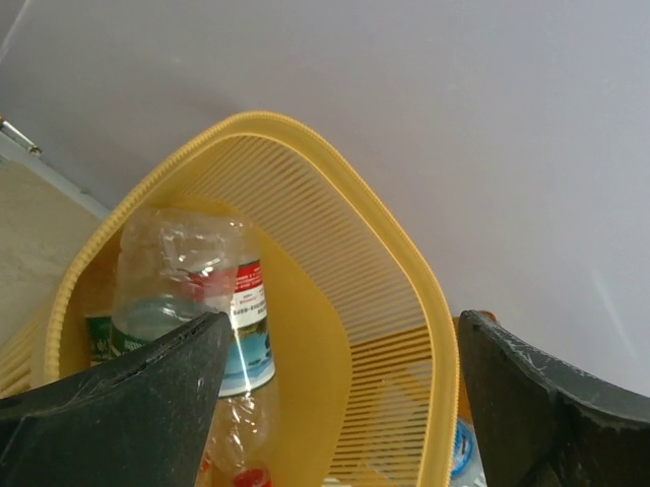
1. Report the depth value at the surface at (x=300, y=320). Tell me briefly.
The distance from the camera to the surface at (x=300, y=320) is 0.408 m.
2. Report the depth value at the surface at (x=406, y=458). Tell me briefly.
The distance from the camera to the surface at (x=406, y=458) is 0.299 m.
3. Report the depth value at the surface at (x=220, y=451). Tell me briefly.
The distance from the camera to the surface at (x=220, y=451) is 0.326 m.
4. Report the depth value at the surface at (x=129, y=390). Tell me briefly.
The distance from the camera to the surface at (x=129, y=390) is 0.087 m.
